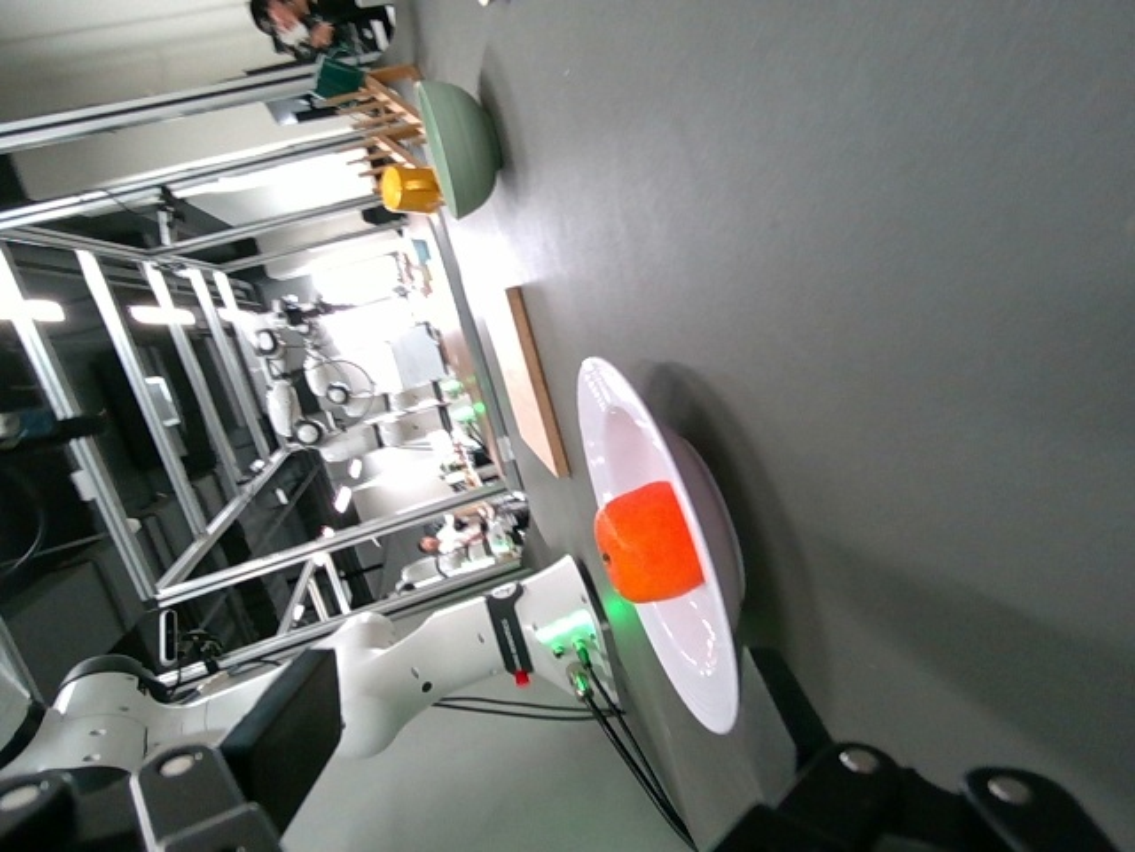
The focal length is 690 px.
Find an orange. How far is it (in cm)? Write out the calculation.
Position in the image: (646, 544)
Opposite edges: (626, 491), (667, 599)
Apparent size = √((667 - 626)² + (599 - 491)²) = 116 px
True size ≈ 6.3 cm
Depth = focal length × true size / apparent size = 690 × 6.3 / 116 = 37.5 cm
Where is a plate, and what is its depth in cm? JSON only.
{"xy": [710, 686], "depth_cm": 37.0}
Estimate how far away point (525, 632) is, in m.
0.938
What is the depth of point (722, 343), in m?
0.294
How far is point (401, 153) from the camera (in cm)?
114.6
